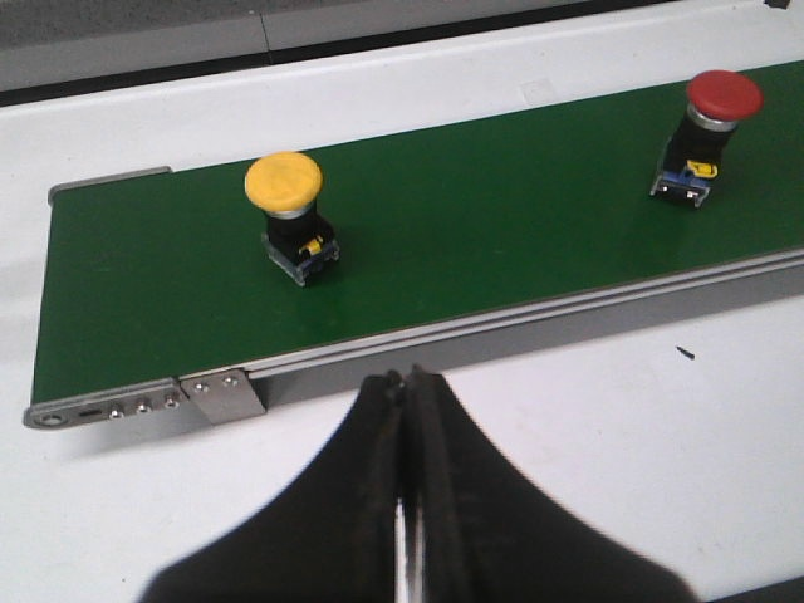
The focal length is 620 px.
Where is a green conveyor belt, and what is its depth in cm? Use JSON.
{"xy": [479, 216], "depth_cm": 38.5}
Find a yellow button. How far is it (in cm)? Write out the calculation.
Pixel: (283, 181)
Edges: (245, 182), (322, 182)
Span in pixels = 322 − 245 = 77 px
True span ≈ 3.8 cm
Depth = focal length × true span / span in pixels = 620 × 3.8 / 77 = 30.6 cm
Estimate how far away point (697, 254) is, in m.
0.37
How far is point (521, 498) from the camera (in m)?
0.07
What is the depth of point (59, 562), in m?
0.35
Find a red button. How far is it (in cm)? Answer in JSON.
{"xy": [724, 94], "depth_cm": 33.8}
